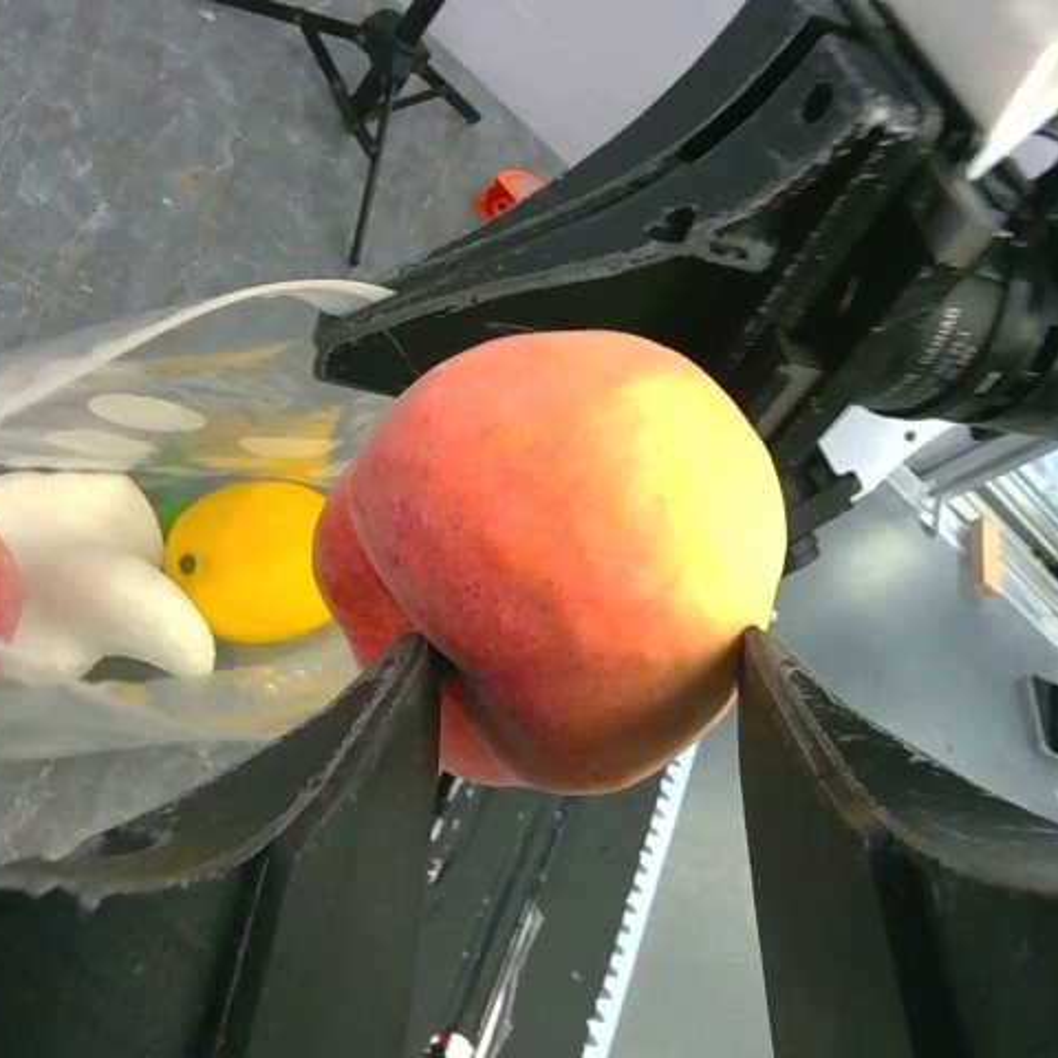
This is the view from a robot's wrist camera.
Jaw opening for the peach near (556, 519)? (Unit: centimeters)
5.4
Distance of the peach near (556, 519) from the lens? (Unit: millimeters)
125
